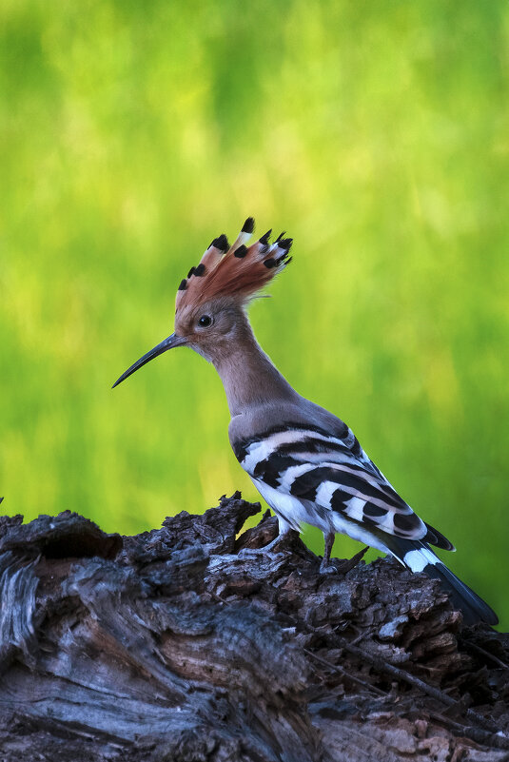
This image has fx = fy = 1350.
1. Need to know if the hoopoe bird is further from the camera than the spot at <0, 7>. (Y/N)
N
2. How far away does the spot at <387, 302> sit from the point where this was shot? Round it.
Approximately 99 centimeters
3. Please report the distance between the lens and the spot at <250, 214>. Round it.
Approximately 100 centimeters
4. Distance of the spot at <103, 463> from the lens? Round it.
Approximately 100 centimeters
